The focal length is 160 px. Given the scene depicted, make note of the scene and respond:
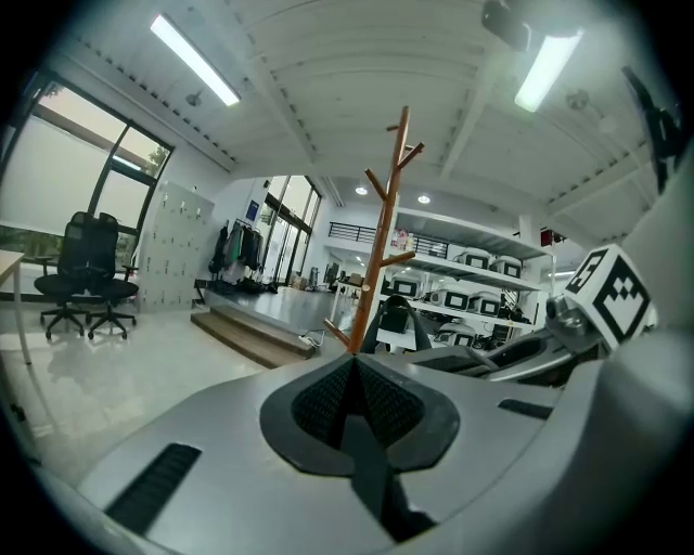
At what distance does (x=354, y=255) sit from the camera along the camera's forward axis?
7.63 meters

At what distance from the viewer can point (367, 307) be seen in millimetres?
383

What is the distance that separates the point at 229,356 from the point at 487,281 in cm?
294.0

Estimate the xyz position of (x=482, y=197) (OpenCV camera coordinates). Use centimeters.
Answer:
(186.3, -109.5, 179.2)

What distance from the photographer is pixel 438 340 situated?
59.86 inches

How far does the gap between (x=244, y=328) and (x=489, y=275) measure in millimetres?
2915

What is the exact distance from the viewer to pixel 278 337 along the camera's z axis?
190.3 cm

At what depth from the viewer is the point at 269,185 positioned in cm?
380.1

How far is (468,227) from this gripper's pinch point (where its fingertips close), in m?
1.73

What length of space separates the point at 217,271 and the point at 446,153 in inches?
167.01

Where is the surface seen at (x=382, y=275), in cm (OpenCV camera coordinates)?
(29.2, 0.1, 141.5)

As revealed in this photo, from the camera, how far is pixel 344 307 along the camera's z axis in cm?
434.5

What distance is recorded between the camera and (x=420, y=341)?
6.57 inches

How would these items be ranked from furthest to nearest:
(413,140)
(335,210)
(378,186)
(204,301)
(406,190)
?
(335,210) > (406,190) > (204,301) > (413,140) > (378,186)

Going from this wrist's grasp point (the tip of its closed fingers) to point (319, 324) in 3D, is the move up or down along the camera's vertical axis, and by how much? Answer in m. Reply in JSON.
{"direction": "down", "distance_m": 0.735}

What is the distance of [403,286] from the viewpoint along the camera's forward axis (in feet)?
5.17

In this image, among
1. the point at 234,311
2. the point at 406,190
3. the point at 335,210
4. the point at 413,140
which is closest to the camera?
the point at 413,140

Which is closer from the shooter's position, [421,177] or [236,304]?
[421,177]

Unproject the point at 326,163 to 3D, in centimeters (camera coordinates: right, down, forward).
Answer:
(-34.0, -174.0, 222.2)

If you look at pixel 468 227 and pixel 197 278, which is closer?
pixel 468 227

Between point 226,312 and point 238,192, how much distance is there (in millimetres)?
2611

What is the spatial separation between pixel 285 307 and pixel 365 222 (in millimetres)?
5187

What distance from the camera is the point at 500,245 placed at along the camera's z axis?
1428 mm

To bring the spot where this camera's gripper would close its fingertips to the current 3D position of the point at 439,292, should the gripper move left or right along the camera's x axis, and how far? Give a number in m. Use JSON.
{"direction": "right", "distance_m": 0.856}

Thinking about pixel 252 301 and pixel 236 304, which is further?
pixel 252 301

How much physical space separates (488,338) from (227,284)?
4.52 metres

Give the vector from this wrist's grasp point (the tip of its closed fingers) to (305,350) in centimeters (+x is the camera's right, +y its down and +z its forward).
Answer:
(-51.9, 82.6, 167.2)
